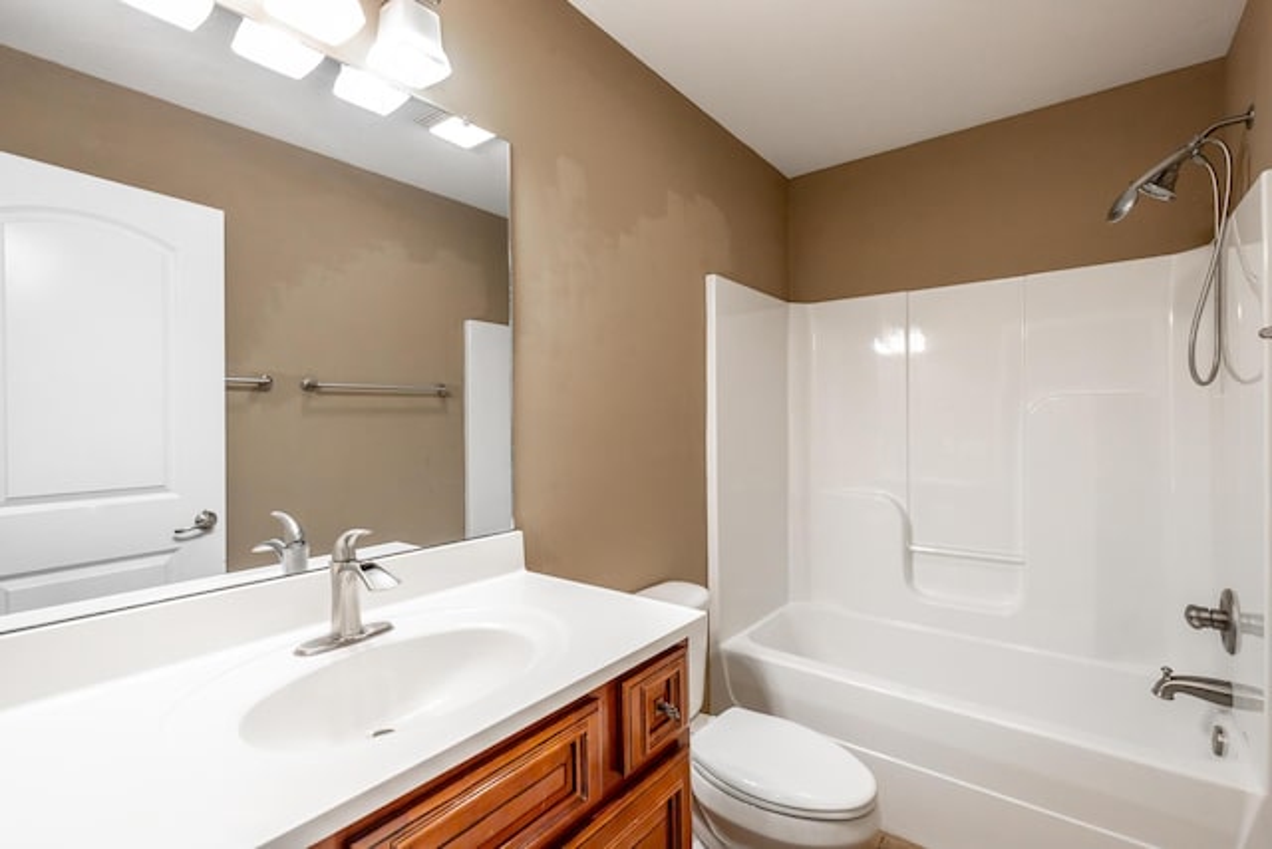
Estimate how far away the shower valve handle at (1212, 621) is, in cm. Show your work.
Edges: (1229, 588), (1229, 654)
Physical size ≈ 19.1 cm
Size in pixels = 654 - 588 = 66 px
Focal length ≈ 590 px
Distance = focal length · physical size / size in pixels = 590 · 19.1 / 66 = 170.7 cm
